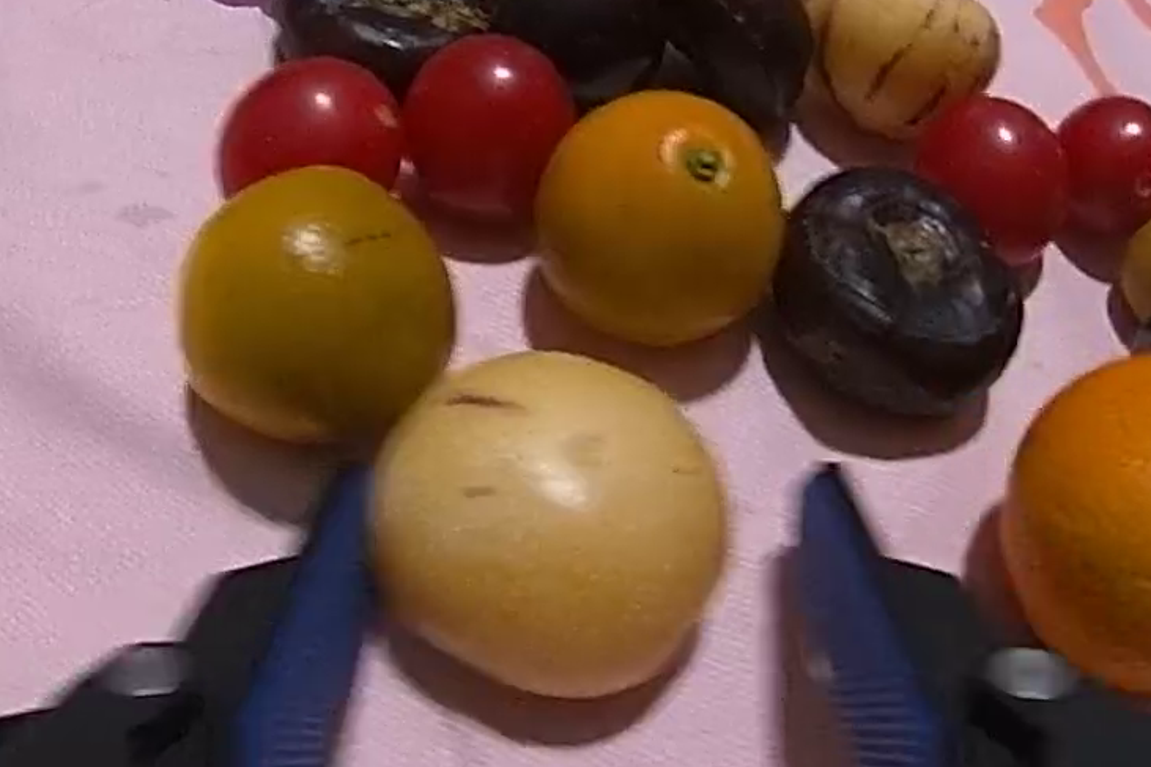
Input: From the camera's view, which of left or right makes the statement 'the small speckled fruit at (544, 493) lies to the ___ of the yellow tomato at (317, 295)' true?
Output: right
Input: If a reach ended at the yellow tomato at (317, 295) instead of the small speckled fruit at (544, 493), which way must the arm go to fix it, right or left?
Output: right
